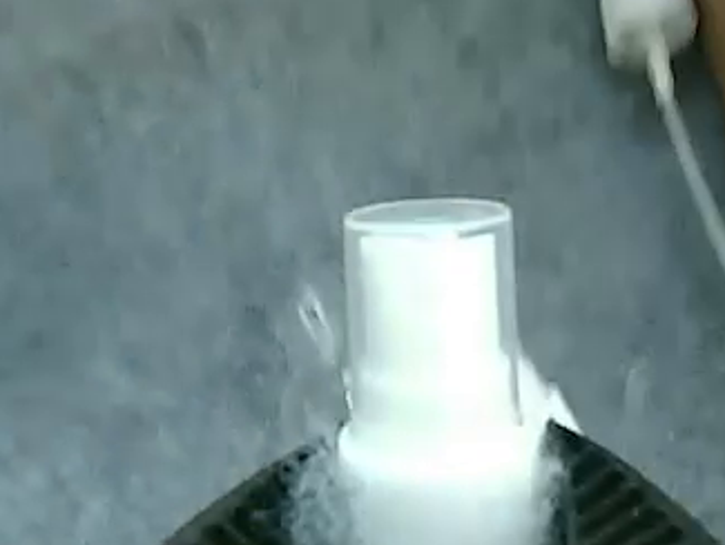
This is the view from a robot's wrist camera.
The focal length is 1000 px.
How far does point (449, 371) lie from the point of view of this shot? (Unit: inches) Tell me briefly.
Answer:
Estimated at 4.6 inches.
Would you say point (679, 398) lies more than 4 inches from where the camera is? Return a boolean.
Answer:
True
Depth reading at point (264, 452)? (Unit: inches) Tell me briefly.
Answer:
Approximately 10.3 inches.
Looking at this photo, what's the depth of point (68, 168)? (Unit: inches) Tell me briefly.
Answer:
Point (68, 168) sits about 11.2 inches away.
Work out how far point (210, 302) is from the camera's viewpoint. (Unit: inches) Tell me briefly.
Answer:
About 10.7 inches from the camera.
